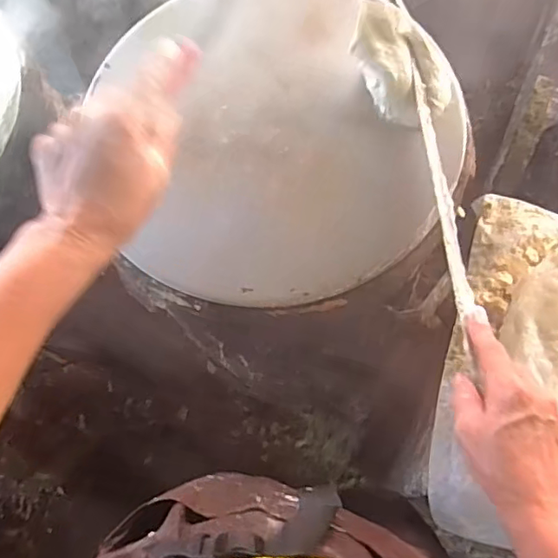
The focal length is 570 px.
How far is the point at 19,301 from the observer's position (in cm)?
30.7

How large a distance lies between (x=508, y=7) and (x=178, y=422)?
108.5 cm

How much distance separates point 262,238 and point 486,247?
361mm

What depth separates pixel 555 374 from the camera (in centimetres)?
56.0

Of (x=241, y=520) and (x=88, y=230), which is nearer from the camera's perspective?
(x=88, y=230)

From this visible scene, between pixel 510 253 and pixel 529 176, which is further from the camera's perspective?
pixel 529 176

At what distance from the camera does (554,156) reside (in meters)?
1.340

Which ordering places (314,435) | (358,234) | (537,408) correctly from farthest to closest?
(314,435)
(358,234)
(537,408)

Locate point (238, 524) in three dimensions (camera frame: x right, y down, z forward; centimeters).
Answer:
(-2.8, 17.1, 40.3)

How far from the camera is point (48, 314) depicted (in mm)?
324

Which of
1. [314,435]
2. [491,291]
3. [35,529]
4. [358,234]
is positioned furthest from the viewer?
[35,529]

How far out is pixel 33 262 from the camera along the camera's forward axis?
1.033ft

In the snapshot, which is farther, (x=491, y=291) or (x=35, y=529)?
(x=35, y=529)

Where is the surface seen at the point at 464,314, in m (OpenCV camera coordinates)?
(0.148, 0.028, 0.455)

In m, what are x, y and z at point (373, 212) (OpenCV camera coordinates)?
(0.085, -0.060, 0.517)

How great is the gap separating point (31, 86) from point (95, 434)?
930mm

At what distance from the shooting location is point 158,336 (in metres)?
1.354

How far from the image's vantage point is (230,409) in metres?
1.341

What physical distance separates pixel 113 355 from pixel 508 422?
3.634ft

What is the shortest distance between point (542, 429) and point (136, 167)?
1.030 feet

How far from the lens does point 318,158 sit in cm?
53.2

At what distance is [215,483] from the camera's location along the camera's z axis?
1.544ft

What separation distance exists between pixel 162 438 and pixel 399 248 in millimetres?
1010
